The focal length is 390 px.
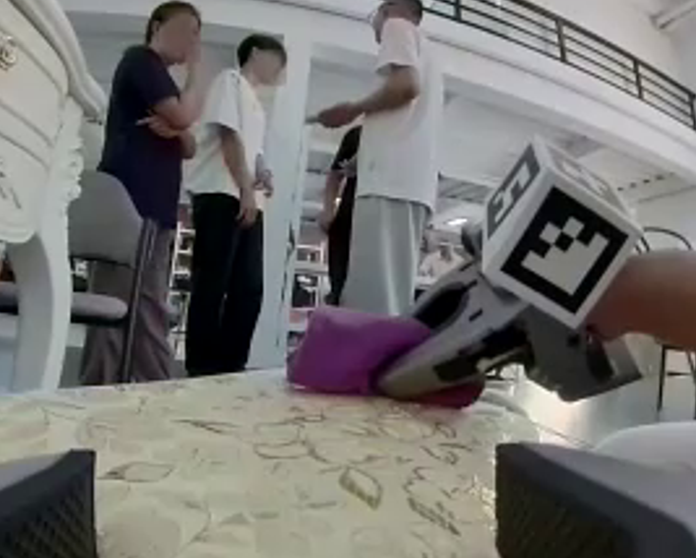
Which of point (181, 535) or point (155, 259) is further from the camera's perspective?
point (155, 259)

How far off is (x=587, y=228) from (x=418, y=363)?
13.3 cm

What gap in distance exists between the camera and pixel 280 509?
11.2 centimetres

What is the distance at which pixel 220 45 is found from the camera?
2678 mm

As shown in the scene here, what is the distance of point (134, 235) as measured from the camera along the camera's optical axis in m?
0.965

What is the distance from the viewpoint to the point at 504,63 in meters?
3.090

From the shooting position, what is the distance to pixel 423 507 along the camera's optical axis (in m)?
0.128

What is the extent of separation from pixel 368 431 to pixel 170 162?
1203mm

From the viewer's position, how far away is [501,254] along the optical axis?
0.658 feet

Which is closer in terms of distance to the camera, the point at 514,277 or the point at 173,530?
the point at 173,530

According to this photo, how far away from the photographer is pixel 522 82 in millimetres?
3152

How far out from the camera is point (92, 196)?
95.9 centimetres

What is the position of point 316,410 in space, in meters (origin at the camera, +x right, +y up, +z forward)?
(-0.018, -0.079, 0.230)

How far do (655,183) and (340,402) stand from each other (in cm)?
628.1

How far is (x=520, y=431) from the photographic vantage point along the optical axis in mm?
237

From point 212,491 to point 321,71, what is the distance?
3565 mm

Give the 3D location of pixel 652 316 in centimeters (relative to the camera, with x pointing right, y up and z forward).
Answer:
(19.1, -2.5, 21.8)

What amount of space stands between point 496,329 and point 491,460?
74 millimetres

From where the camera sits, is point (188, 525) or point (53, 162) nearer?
point (188, 525)

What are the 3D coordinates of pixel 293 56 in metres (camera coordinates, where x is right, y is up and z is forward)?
(-0.370, 1.607, 2.572)

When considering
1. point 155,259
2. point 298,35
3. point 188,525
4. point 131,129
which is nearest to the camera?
point 188,525

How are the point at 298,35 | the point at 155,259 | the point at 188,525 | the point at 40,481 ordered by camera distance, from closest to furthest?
the point at 40,481
the point at 188,525
the point at 155,259
the point at 298,35

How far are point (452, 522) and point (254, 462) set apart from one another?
76mm
